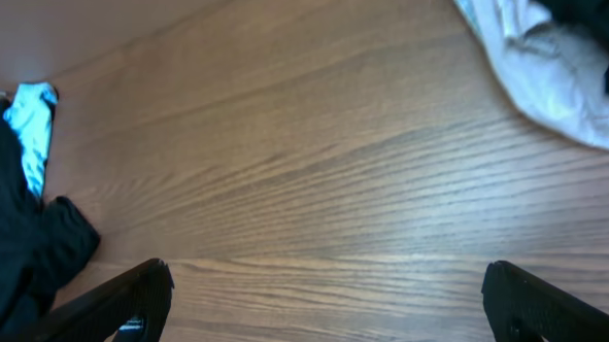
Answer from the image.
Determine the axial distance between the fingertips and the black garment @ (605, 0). around 131 millimeters
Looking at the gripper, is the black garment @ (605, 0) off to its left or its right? right
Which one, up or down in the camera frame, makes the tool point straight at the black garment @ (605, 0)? up
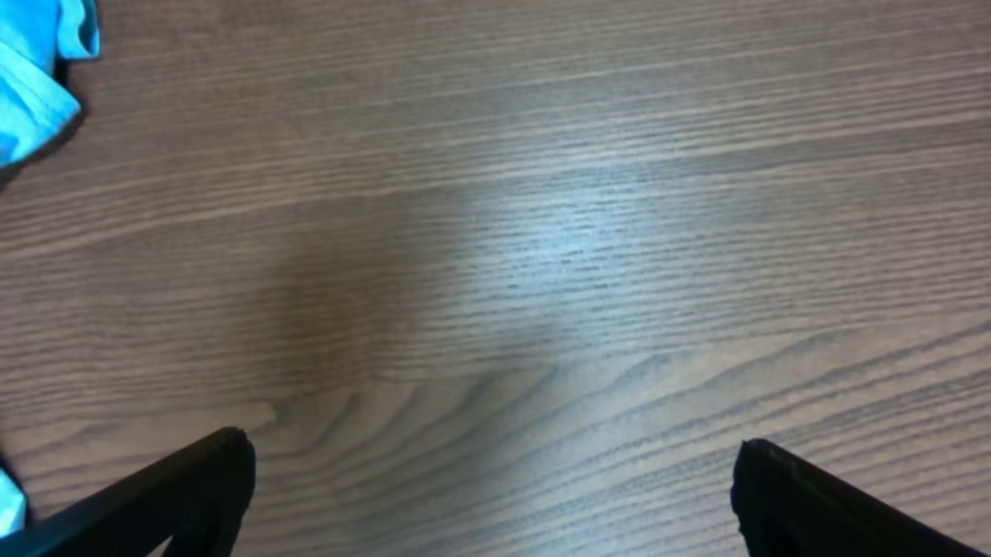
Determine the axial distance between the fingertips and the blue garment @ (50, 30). around 163 millimeters
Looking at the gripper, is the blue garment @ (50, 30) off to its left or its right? left
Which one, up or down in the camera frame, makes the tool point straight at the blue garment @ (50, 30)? up
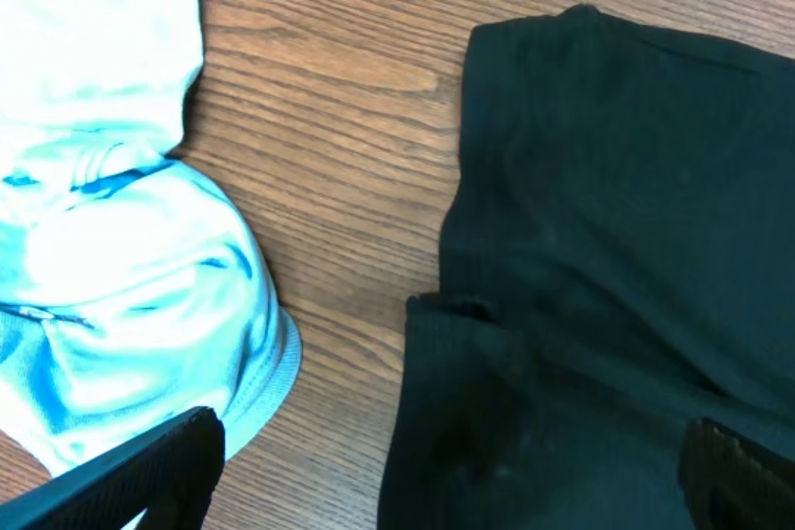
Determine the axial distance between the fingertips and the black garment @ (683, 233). around 130 millimeters
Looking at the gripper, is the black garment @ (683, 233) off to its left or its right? right
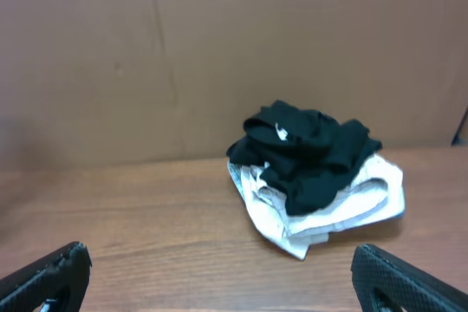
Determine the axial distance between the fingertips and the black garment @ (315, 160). around 336 millimeters
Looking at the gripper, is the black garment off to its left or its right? right
